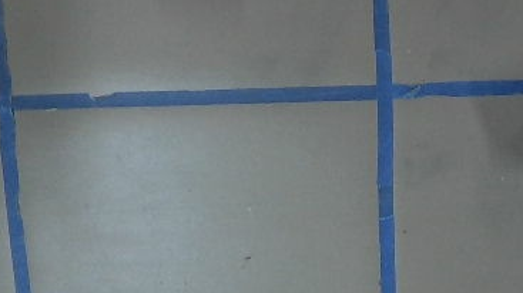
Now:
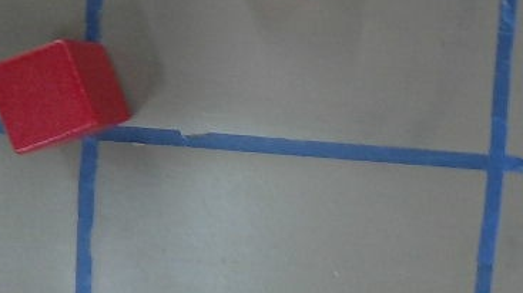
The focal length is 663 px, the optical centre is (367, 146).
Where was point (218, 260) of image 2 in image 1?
[140, 210]
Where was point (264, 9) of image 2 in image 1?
out of view
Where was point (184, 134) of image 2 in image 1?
[92, 96]
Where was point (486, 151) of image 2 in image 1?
[374, 82]
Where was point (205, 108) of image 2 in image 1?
[109, 69]
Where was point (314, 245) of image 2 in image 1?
[226, 186]
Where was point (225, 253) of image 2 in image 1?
[145, 202]
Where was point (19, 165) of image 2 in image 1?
out of view
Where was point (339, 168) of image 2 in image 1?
[240, 112]
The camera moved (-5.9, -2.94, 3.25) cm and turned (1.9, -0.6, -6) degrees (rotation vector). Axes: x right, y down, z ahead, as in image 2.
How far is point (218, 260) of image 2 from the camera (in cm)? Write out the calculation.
In image 1: (140, 210)
Lens distortion: small
With the camera's turn undone = (140, 210) rotated by (-1.9, 0.6, 6) degrees = (140, 208)
Parallax in x = 140 - 218 = -78 px
Pixels from centre = 140 - 367 = -227 px
Depth = (focal length * move right - pixels from centre * move ahead) / parallax = (663 * (-5.9) - (-227) * 3.25) / (-78) = (-3911.7 - (-737.75)) / (-78) = -3173.95 / (-78) = 40.7 cm
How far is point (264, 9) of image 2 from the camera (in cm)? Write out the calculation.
In image 1: out of view, so can't triangulate
Depth ≈ 39.1 cm
